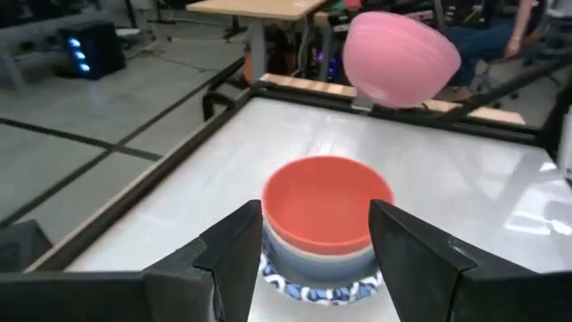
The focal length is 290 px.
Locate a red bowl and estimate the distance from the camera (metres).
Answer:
(326, 201), 0.390 metres

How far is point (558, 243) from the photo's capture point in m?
0.437

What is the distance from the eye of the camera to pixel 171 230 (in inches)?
16.93

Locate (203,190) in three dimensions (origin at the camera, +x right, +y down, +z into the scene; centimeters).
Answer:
(-15.2, 4.9, 51.3)

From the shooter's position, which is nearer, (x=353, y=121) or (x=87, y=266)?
(x=87, y=266)

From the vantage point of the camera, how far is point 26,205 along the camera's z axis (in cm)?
161.4

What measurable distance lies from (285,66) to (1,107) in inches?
100.70

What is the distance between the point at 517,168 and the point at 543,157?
3.64 inches

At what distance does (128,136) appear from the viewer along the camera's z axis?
2.270m

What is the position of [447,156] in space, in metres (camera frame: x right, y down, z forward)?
(0.343, -0.016, 0.624)

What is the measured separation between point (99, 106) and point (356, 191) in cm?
301.7

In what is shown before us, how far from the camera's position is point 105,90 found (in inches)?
118.56

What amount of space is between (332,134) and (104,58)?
356.3cm

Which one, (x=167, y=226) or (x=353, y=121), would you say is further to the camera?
(x=353, y=121)

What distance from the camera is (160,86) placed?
316.2 cm

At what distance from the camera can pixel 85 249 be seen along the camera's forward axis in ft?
1.268

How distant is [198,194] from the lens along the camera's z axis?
502 mm

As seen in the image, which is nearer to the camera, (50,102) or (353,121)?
(353,121)
